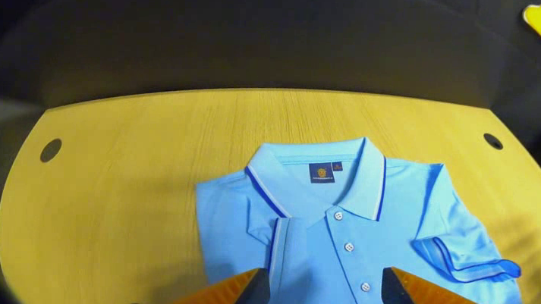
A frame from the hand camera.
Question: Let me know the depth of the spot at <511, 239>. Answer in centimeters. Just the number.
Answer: 19.4

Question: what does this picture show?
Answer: a light blue polo shirt lies partly folded on a yellowish wooden table with a dark background behind it, and black and orange gripper fingers poke in at the bottom.

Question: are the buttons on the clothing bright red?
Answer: no, the buttons are whitish, not red.

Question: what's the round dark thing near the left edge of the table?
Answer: it looks like a round dark hole or cap set into the tabletop.

